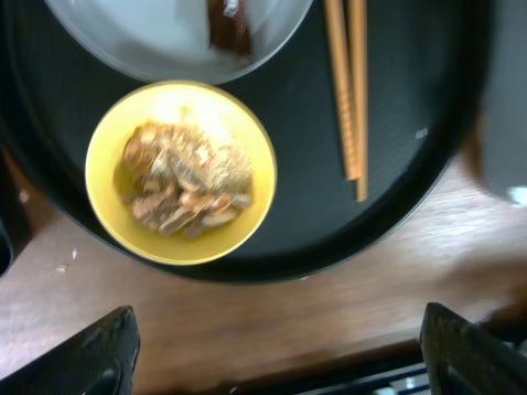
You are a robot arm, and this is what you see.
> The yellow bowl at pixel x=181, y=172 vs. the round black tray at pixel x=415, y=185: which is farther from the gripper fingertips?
round black tray
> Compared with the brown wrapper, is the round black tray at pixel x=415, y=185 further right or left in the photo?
right
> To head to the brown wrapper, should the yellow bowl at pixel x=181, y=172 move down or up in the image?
up
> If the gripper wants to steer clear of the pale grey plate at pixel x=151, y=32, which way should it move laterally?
right
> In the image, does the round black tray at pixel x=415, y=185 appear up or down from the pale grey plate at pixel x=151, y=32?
down
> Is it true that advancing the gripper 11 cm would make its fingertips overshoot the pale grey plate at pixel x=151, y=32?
No
